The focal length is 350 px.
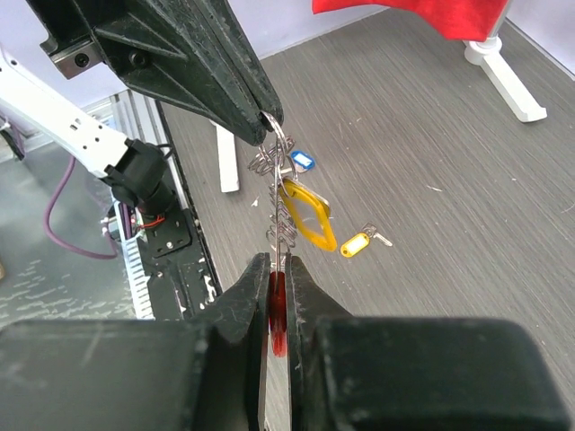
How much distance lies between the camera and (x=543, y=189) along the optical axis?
1.772 ft

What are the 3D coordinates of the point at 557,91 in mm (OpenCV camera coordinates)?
(482, -225, 612)

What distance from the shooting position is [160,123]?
0.70 m

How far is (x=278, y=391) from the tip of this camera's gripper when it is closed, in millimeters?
386

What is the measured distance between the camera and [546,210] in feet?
1.72

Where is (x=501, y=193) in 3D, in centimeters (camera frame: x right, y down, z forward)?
(34.2, -4.1, 54.6)

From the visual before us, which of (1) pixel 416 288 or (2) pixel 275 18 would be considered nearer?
(1) pixel 416 288

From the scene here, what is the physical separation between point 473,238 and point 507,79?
1.016 feet

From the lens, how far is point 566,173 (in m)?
0.55

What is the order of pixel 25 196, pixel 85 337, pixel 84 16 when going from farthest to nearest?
1. pixel 25 196
2. pixel 84 16
3. pixel 85 337

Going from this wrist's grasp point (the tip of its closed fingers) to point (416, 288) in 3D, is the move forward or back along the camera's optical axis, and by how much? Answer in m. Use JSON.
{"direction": "forward", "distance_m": 0.354}

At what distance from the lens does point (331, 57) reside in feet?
2.37

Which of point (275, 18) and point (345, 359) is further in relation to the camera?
point (275, 18)

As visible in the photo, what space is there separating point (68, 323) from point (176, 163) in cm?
66.7

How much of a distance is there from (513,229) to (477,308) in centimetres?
13.7

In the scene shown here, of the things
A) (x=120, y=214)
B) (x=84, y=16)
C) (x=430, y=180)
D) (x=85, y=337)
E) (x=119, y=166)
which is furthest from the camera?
(x=120, y=214)

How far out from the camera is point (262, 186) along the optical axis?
24.07 inches

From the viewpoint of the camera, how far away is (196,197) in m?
0.62

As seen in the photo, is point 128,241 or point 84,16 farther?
point 128,241

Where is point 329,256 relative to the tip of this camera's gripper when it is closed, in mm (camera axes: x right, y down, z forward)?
(73, 39, 392)

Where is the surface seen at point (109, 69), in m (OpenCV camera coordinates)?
(-0.352, -0.304, 0.709)

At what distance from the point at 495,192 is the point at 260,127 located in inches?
21.37

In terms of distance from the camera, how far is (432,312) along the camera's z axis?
487 mm

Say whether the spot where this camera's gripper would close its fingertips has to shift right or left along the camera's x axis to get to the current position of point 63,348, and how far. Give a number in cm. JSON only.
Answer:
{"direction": "left", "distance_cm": 1.9}

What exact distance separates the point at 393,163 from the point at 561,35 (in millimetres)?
397

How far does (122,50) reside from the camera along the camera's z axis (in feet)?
0.48

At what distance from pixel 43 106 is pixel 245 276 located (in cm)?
43.6
